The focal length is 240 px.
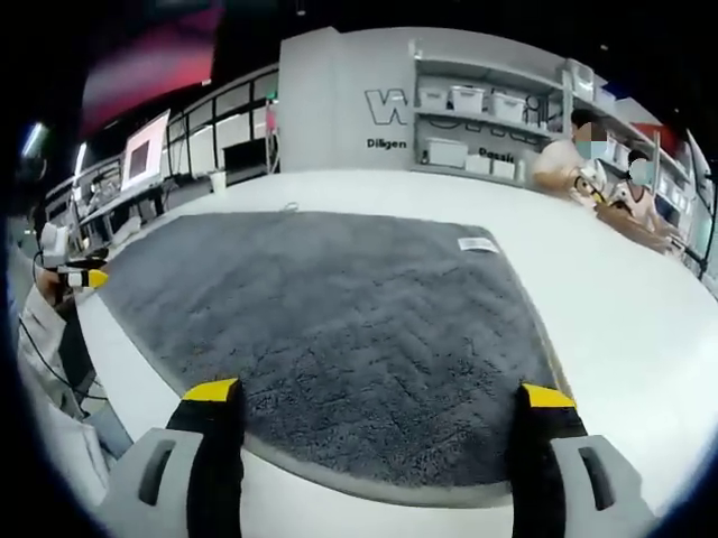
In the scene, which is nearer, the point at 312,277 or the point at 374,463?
the point at 374,463

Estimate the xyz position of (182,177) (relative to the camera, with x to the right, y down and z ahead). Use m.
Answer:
(-2.727, -1.452, 2.346)

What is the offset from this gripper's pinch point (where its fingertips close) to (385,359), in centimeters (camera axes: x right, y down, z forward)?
(-0.4, -0.9, 0.5)

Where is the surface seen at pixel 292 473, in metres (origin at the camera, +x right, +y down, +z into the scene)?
(-0.035, 0.084, 0.073)

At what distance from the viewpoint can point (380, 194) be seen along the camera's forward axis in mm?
536

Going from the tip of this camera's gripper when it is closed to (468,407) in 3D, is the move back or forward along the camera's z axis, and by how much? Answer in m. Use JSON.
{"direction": "back", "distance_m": 0.028}

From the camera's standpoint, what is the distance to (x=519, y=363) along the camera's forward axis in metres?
0.120

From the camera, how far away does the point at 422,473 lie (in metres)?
0.074

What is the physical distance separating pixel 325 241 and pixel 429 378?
20.9cm

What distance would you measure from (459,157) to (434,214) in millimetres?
2104

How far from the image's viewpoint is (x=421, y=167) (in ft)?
6.805

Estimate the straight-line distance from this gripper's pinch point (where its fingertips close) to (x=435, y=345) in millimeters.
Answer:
33

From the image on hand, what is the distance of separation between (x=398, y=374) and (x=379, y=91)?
2.996 m

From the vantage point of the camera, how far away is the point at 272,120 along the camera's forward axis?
2.218 metres

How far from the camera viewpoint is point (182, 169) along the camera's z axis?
12.558 feet

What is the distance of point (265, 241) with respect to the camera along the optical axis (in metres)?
0.289

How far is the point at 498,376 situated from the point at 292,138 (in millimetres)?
3217

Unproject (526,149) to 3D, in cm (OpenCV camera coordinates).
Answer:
(178.7, -150.4, 202.8)

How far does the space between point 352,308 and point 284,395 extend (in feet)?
0.269

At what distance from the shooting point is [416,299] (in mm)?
181

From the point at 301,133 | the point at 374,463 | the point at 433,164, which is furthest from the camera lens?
the point at 301,133

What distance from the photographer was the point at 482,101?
5.128 feet

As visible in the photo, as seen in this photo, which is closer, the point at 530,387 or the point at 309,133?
the point at 530,387

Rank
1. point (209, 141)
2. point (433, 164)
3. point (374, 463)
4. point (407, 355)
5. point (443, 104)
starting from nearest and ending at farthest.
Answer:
1. point (374, 463)
2. point (407, 355)
3. point (443, 104)
4. point (433, 164)
5. point (209, 141)

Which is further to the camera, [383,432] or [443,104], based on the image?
[443,104]

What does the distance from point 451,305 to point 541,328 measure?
0.076 metres

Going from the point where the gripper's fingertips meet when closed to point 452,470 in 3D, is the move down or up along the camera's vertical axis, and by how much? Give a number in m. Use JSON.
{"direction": "down", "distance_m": 0.027}
